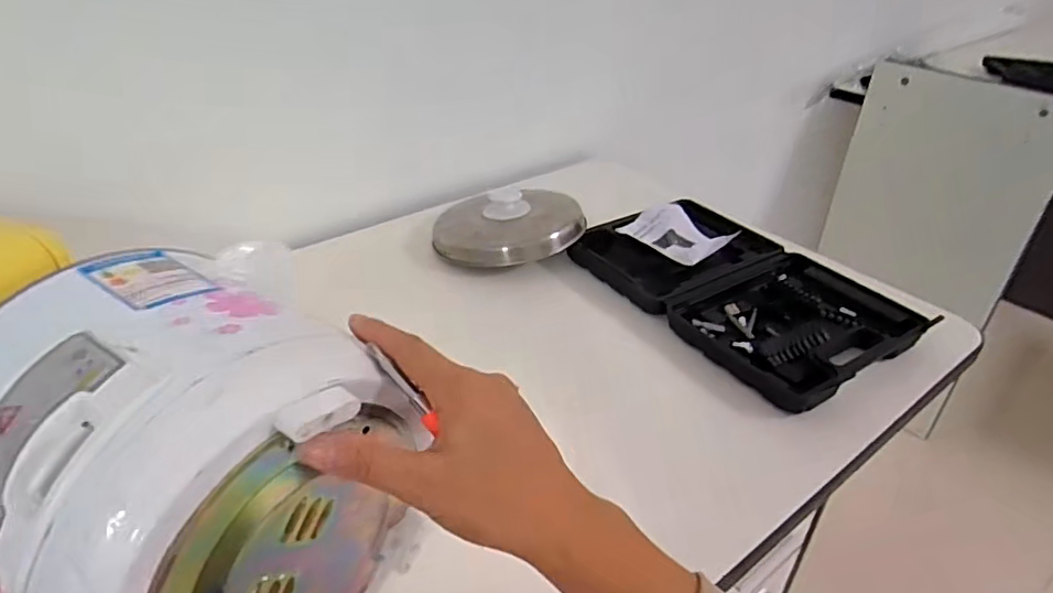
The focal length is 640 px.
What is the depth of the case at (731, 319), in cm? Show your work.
Edge pixels: (586, 230), (872, 363)
Real size ≈ 34.4 cm
Size in the image = sqrt((872 - 586)^2 + (363 - 230)^2) = 315 px
Depth = focal length * real size / size in the image = 640 * 34.4 / 315 = 69.9 cm
